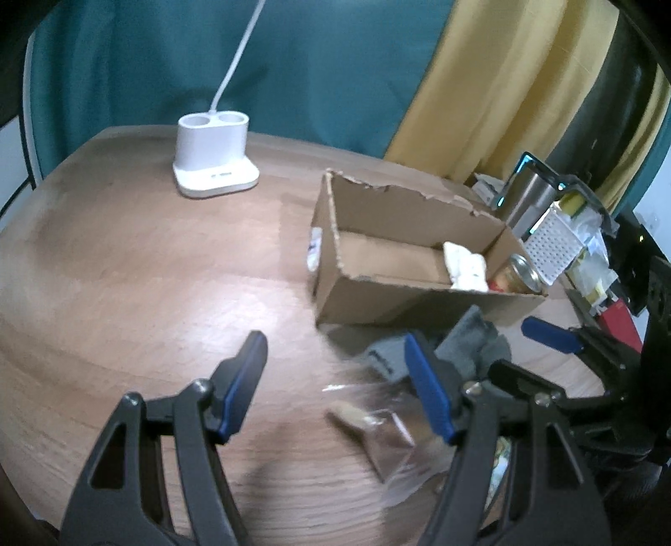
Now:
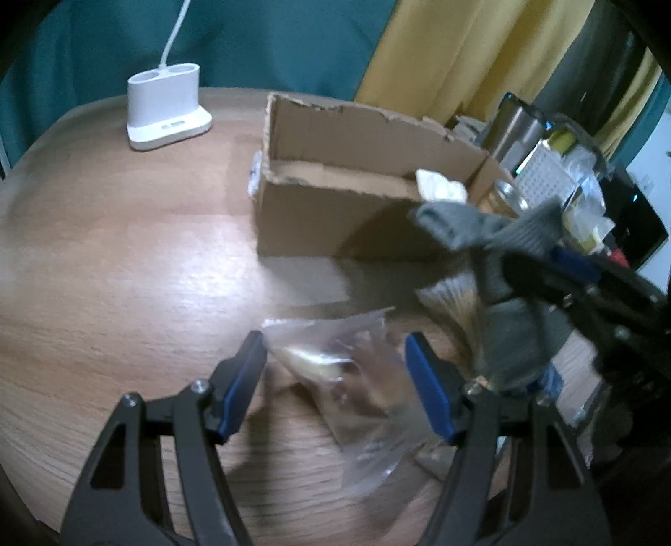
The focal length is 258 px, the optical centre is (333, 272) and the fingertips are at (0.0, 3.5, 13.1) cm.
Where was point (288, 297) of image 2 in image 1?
[343, 361]
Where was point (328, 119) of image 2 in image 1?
[375, 197]
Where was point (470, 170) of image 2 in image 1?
[489, 240]
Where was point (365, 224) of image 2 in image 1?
[412, 307]
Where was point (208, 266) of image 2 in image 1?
[271, 329]
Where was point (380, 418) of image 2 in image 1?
[408, 448]
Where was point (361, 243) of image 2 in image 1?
[408, 319]
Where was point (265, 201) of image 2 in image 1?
[334, 286]
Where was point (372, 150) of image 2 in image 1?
[409, 225]
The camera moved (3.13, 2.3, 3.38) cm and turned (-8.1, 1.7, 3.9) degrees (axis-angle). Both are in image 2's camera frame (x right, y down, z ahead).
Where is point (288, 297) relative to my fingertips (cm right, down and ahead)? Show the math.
In image 1: (343, 361)
Lens distortion: small
Without the rotation = (343, 361) rotated by (8.1, -1.7, -3.9) degrees = (340, 321)
Shift in x = 340 - 288 = 52 px
Pixels from centre = 340 - 333 = 7 px
Depth = (focal length * move right - pixels from centre * move ahead) / shift = (258 * 3.13 - 7 * 3.38) / 52 = (807.54 - 23.66) / 52 = 783.88 / 52 = 15.1 cm
Right of the camera = (x - centre x) * depth / focal length = (288 - 333) * 15.1 / 258 = -2.6 cm
Down from the camera = (y - centre y) * depth / focal length = (297 - 272) * 15.1 / 258 = 1.5 cm
Offset = (right, down, depth) - fingertips = (-2.6, 1.5, 15.1) - (0.0, 3.5, 13.1) = (-2.6, -2.0, 2.0) cm
Between the fingers? no
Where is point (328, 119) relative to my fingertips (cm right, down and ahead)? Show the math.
In image 1: (375, 197)
Lens distortion: too large to triangulate
Depth ≈ 19.7 cm
Right of the camera ≈ -0.5 cm
Down from the camera ≈ -13.3 cm
Offset = (right, down, depth) - fingertips = (-0.5, -13.3, 19.7) - (0.0, 3.5, 13.1) = (-0.5, -16.8, 6.6) cm
Between the fingers? no
